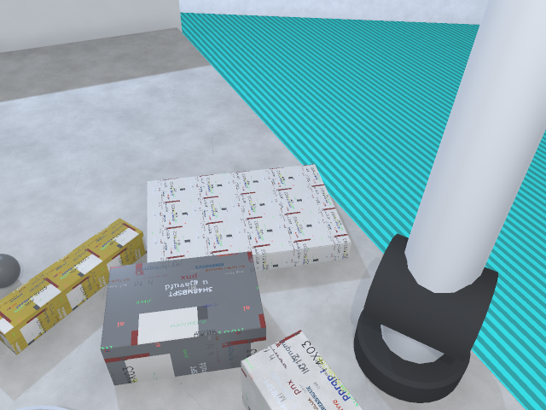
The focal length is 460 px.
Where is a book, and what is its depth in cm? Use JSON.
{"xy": [246, 218], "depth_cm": 60.5}
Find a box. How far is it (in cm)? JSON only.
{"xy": [182, 317], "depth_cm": 44.3}
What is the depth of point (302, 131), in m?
2.03
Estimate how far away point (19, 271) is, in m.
0.54
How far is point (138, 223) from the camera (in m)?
0.64
